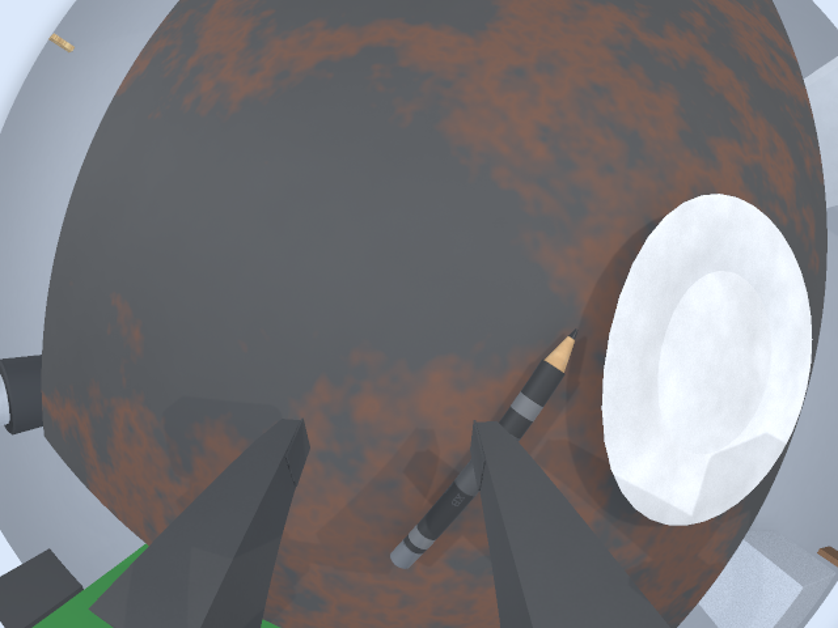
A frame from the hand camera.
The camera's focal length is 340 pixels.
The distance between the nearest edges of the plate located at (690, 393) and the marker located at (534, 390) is 0.6 in.
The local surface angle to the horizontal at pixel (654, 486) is 18°.
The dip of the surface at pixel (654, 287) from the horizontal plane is 18°.
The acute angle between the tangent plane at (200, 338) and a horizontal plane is 0°.
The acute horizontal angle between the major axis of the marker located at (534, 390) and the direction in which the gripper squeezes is 57°.
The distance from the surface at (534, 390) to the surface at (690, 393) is 3.8 in.
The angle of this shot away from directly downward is 4°.
